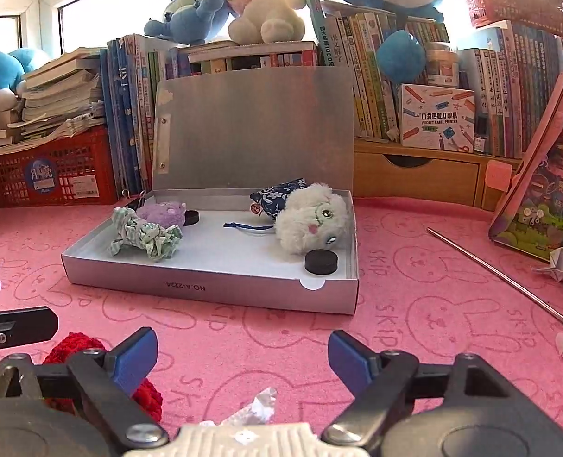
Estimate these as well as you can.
(1) Answer this for the image: pixel [84, 378] closer to the camera than pixel [215, 237]?
a) Yes
b) No
Solution: a
(2) Need the farther of pixel [506, 304] and pixel [325, 147] from the camera.
a) pixel [325, 147]
b) pixel [506, 304]
Solution: a
(3) If I drew a straight line from pixel [123, 121] to pixel [343, 156], how long would it be?
a) 260 mm
b) 364 mm
c) 716 mm
d) 510 mm
Solution: b
(4) Compute the depth of pixel [446, 72] in camera coordinates.
a) 432 mm
b) 631 mm
c) 921 mm
d) 296 mm
Solution: a
(5) Give me the depth of pixel [343, 156].
a) 154 mm
b) 268 mm
c) 465 mm
Solution: c
(6) the depth at pixel [123, 121]?
a) 2007 mm
b) 1025 mm
c) 524 mm
d) 3929 mm
Solution: c
(7) Tell me the distance between pixel [84, 378] and pixel [215, 237].
a) 349 mm
b) 531 mm
Solution: a
